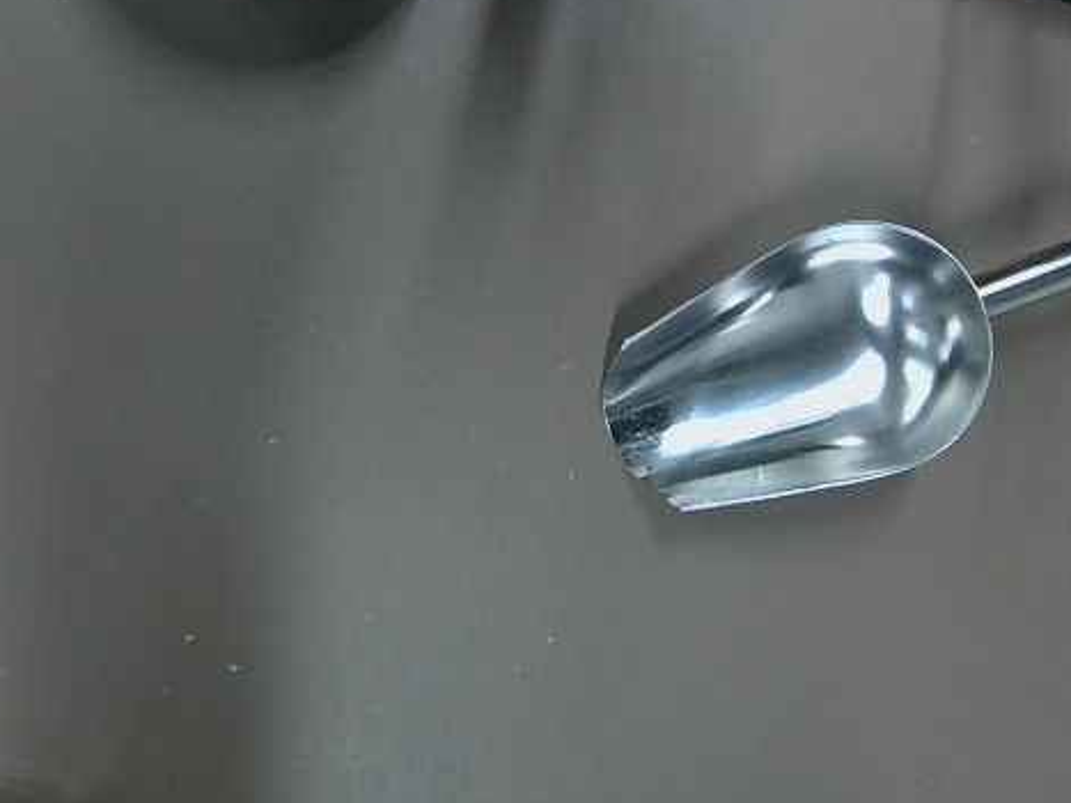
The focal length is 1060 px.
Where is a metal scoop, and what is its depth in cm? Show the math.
Location: (831, 363)
Edge pixels: (880, 222), (931, 458)
Apparent size = √((931 − 880)² + (458 − 222)²) = 241 px
True size ≈ 9.3 cm
Distance from the camera = focal length × true size / apparent size = 1060 × 9.3 / 241 = 40.9 cm
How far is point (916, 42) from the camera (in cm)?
45.8
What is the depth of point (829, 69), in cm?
45.0
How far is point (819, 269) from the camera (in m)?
0.413
